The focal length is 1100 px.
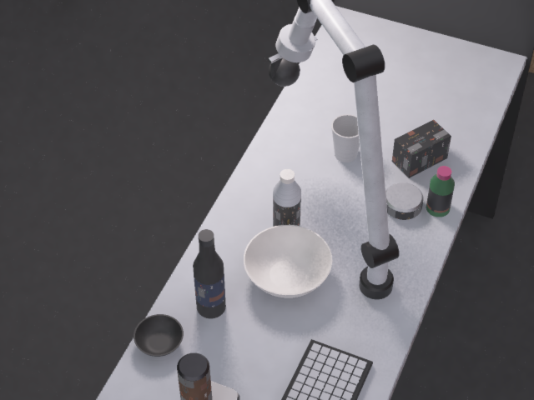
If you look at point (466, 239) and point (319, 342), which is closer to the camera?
point (319, 342)

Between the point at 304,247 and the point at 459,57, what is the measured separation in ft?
2.413

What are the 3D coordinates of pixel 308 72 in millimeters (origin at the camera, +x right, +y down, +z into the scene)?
(101, -312, 2696)

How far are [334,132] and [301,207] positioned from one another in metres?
0.181

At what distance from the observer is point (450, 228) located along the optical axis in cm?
237.3

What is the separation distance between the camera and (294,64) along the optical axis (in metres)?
2.300

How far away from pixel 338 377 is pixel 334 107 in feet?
2.474

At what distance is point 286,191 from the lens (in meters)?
2.258

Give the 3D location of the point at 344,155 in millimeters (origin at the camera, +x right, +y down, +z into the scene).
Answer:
(174, -101, 2479)

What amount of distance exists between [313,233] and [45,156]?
1.341 metres

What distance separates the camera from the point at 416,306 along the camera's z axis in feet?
7.351

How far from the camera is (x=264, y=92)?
3554mm

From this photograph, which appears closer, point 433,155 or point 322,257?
point 322,257

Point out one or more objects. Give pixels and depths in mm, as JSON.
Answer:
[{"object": "bowl", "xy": [158, 335], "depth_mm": 2192}]

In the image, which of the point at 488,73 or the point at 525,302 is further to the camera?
the point at 525,302

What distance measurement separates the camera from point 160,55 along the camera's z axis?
3671 millimetres

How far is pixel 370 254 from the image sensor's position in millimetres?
2157

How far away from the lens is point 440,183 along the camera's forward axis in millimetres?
2326
